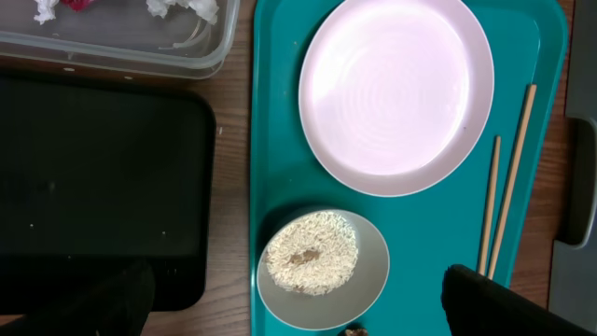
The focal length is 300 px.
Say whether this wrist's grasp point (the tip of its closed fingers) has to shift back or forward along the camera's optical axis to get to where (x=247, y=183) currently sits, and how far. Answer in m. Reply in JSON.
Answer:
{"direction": "forward", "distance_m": 0.189}

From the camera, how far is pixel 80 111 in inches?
9.52

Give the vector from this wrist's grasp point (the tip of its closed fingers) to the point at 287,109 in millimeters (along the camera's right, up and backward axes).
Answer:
(-10, 87, -177)

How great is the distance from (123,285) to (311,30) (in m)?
0.241

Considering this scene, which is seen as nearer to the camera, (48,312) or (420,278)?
(48,312)

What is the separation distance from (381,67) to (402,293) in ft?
0.821

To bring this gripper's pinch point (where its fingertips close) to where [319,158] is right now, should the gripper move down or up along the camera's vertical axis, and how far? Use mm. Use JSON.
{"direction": "up", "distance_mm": 43}

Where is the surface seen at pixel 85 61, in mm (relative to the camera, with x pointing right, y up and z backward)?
(-166, 84, -233)

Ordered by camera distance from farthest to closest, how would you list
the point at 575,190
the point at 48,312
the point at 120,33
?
the point at 575,190 > the point at 120,33 > the point at 48,312

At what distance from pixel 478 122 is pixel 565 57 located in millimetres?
132

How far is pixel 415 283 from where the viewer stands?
347mm

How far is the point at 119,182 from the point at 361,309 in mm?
246

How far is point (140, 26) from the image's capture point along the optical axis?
234 millimetres

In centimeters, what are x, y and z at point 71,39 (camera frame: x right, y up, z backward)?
(-17.3, 9.8, -22.7)

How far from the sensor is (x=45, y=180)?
9.78 inches

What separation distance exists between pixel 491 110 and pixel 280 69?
22.2 cm

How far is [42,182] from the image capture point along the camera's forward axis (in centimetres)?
24.8

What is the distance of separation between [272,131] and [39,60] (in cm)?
18.5

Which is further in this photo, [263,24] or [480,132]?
[480,132]

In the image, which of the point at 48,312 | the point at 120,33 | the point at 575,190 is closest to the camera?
the point at 48,312

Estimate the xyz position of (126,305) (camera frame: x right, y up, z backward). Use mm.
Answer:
(-47, -37, -81)

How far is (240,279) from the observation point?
30.8 cm

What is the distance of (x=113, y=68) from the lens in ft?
0.781

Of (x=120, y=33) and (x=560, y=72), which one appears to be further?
(x=560, y=72)

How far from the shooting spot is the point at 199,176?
0.272m

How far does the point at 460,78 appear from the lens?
28.9cm

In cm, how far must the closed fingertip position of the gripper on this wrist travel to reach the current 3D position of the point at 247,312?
25.8
